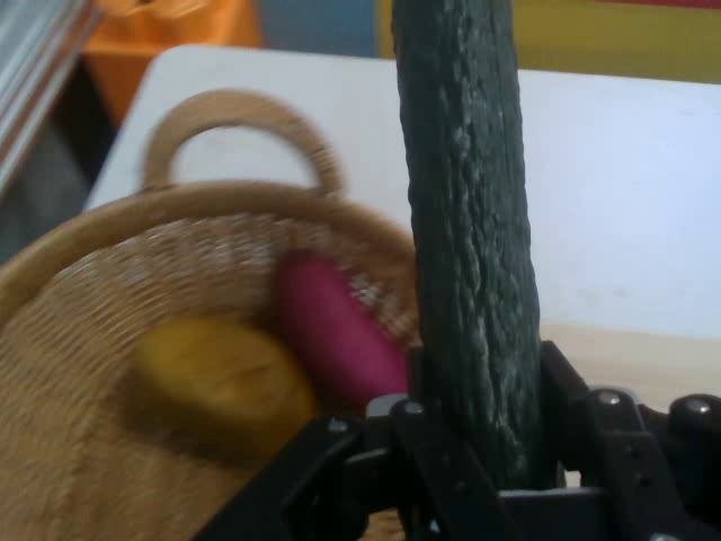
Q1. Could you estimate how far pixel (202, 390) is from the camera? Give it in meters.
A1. 0.357

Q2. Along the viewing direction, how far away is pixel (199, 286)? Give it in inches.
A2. 15.8

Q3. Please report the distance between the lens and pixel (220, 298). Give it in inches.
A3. 16.0

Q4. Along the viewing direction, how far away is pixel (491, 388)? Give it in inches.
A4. 5.8

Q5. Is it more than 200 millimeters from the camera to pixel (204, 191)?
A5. yes

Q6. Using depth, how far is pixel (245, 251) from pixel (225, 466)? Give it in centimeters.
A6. 12.2

